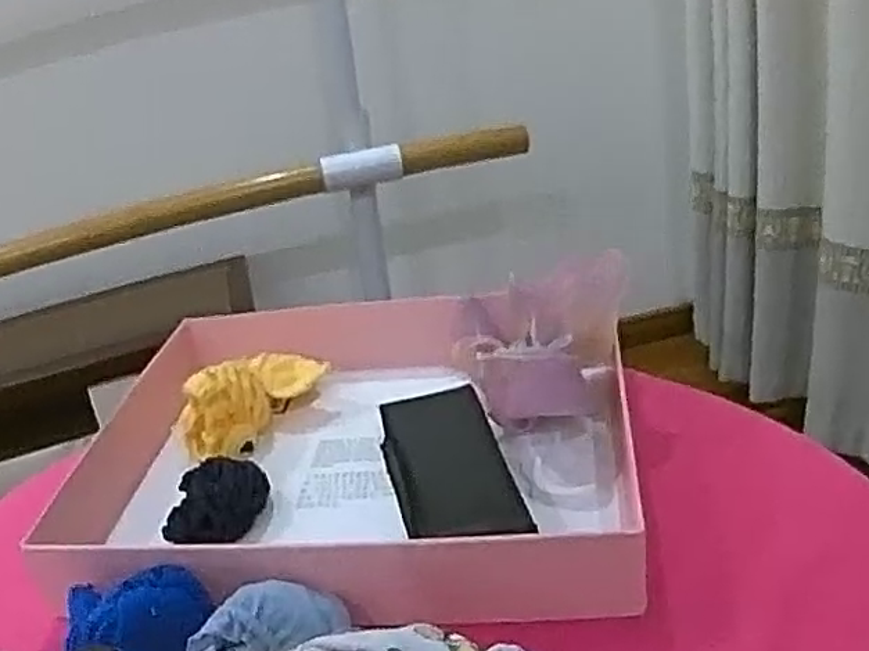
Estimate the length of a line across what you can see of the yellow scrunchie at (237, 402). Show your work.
True size ≈ 9.1 cm
Edges: (176, 422), (322, 382)
Size in pixels = sqrt((322 - 176)^2 + (422 - 382)^2) = 151 px
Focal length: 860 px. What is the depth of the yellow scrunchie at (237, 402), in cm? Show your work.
Depth = focal length * true size / size in pixels = 860 * 9.1 / 151 = 51.8 cm
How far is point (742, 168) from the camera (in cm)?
151.4
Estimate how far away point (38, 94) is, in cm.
135.9
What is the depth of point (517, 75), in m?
1.68
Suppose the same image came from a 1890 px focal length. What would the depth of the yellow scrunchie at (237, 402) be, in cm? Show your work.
Depth = focal length * true size / size in pixels = 1890 * 9.1 / 151 = 113.9 cm
